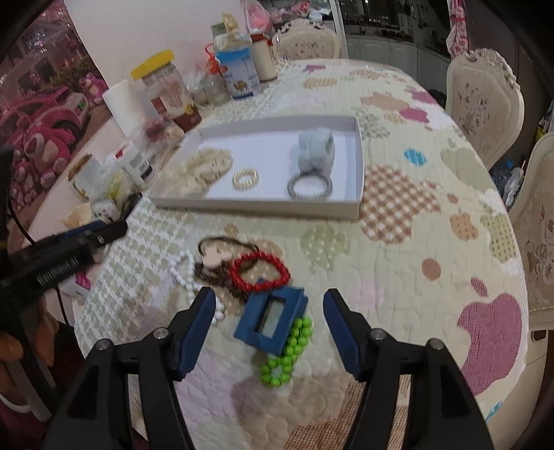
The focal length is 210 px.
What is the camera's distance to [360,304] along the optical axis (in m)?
0.184

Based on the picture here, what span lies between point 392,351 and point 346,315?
3.0 centimetres

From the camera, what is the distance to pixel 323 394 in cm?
14.7

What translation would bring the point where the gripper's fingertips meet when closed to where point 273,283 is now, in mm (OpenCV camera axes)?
(5, 5, 59)

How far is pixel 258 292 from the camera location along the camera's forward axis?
0.617 ft

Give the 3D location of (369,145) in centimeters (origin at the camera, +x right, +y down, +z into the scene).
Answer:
(17.0, -15.1, 29.8)

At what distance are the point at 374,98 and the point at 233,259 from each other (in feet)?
1.626

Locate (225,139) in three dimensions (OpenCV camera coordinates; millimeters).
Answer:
(-88, -205, 409)

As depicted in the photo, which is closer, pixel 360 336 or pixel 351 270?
pixel 360 336

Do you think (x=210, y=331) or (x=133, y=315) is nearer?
(x=210, y=331)

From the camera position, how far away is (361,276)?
19.9cm

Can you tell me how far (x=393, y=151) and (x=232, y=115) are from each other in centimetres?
40.1

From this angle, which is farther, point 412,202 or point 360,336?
point 412,202

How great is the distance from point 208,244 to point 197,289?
0.065 metres

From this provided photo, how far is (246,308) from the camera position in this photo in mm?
183

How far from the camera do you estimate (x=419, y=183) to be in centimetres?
23.6

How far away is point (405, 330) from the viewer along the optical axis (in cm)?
15.6

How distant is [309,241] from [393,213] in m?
0.112

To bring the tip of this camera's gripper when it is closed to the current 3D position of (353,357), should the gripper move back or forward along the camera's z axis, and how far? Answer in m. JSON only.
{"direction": "back", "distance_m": 0.061}

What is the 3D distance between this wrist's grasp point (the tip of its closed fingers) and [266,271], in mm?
101

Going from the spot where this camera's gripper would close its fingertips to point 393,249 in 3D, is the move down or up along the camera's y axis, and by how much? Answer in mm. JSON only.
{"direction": "up", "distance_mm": 23}

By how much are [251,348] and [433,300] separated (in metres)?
0.193

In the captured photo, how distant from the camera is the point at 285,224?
25.7 cm

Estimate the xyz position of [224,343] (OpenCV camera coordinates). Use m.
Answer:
(-0.045, 0.110, 0.197)

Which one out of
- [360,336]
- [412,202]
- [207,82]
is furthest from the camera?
[207,82]

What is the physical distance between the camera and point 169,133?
1.415 feet

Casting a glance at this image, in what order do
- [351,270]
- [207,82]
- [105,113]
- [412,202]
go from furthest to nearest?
[207,82]
[105,113]
[412,202]
[351,270]
